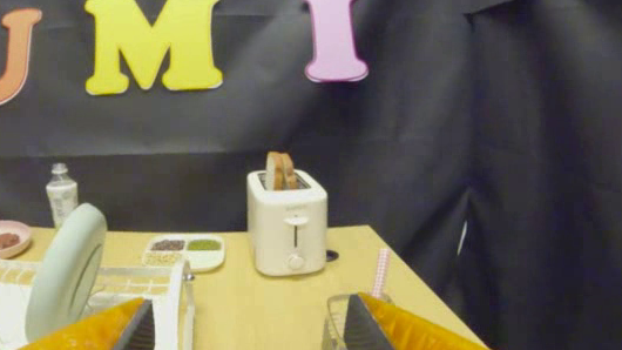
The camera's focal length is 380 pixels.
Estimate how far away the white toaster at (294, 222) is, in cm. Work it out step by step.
Physical span: about 13.4 cm
Edge pixels: (247, 224), (326, 222)
Span in pixels = sqrt((326 - 247)^2 + (224 - 222)^2) = 79 px
Distance = focal length * physical span / span in pixels = 380 * 13.4 / 79 = 64.5 cm
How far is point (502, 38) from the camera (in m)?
0.79
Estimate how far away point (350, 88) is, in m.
0.99
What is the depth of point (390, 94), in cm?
100.5
